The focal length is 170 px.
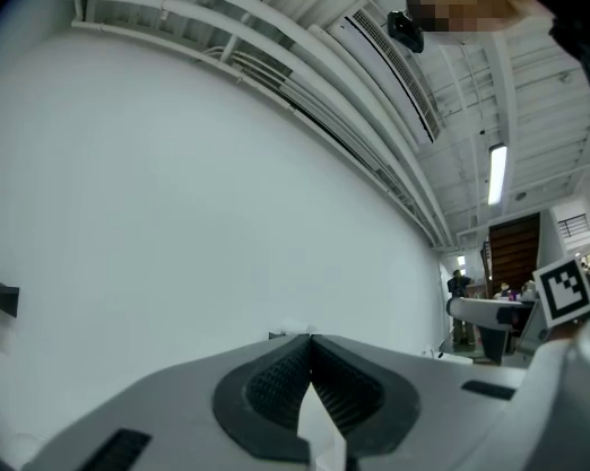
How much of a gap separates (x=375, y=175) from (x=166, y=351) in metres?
2.017

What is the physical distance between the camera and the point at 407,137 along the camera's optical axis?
47.65 inches

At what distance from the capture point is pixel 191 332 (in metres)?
0.492

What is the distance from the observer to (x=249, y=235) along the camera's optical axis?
74.4cm

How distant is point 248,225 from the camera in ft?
2.475

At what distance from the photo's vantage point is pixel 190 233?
59.9 centimetres

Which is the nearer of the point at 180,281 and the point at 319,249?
the point at 180,281

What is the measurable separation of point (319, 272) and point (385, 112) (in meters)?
1.270

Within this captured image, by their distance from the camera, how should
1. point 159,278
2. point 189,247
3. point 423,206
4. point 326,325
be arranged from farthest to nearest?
point 423,206 > point 326,325 > point 189,247 > point 159,278

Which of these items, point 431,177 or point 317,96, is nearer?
point 317,96

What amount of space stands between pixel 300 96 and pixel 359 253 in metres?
1.256

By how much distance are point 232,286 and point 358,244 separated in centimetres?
97.6

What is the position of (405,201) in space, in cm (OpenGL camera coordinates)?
(147.0, 47.5, -202.0)

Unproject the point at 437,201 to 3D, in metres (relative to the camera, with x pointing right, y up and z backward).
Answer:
(2.069, 0.527, -2.007)

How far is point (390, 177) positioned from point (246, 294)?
1847mm

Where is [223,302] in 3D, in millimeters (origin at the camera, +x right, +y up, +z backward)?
(-273, -248, -594)

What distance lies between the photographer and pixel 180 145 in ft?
2.138

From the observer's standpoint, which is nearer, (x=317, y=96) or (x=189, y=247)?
(x=189, y=247)

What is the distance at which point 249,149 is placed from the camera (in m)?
0.879

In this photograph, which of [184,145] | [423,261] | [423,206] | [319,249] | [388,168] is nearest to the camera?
[184,145]

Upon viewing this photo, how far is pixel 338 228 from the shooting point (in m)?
1.154

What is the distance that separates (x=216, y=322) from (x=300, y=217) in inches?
26.26

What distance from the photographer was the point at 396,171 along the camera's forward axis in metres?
1.471
